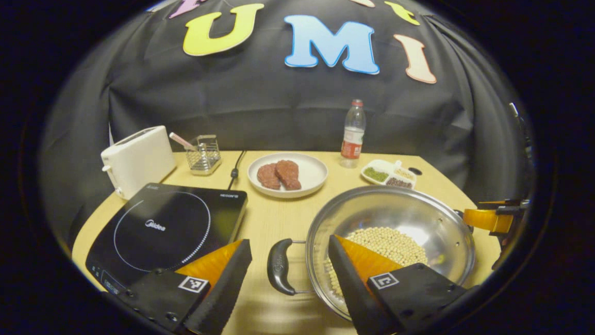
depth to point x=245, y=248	12.5 cm
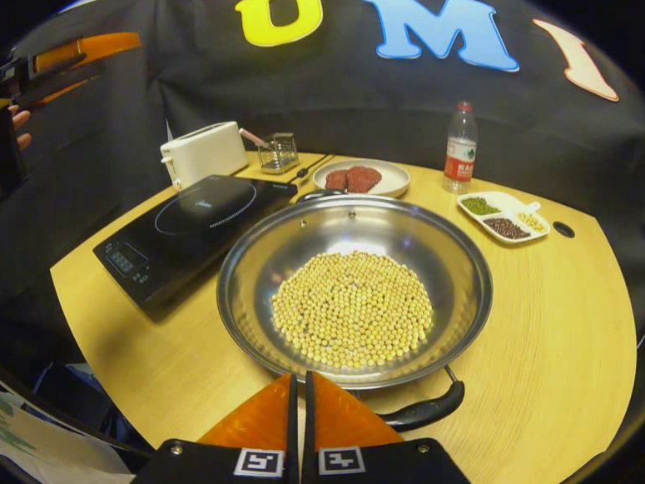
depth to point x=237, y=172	71.3 cm
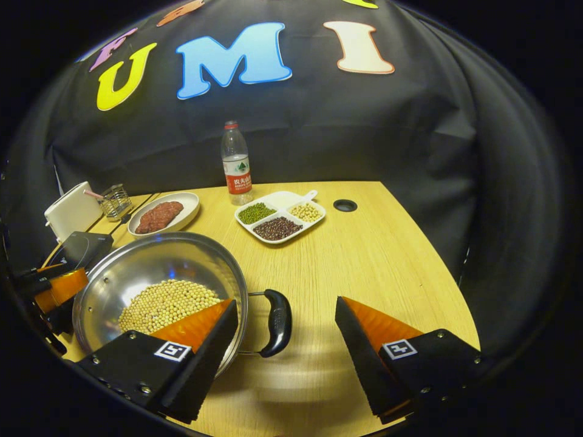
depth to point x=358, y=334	9.0 cm
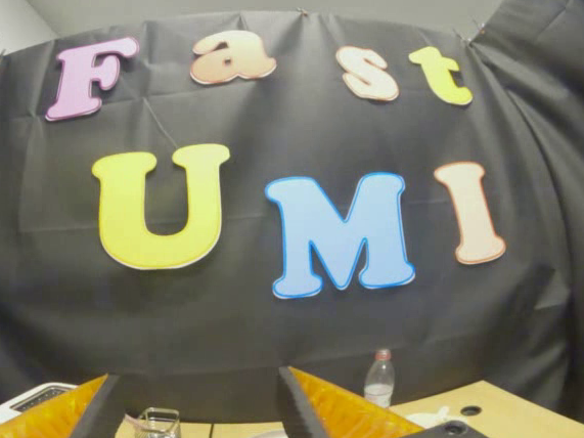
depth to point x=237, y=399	65.0 cm
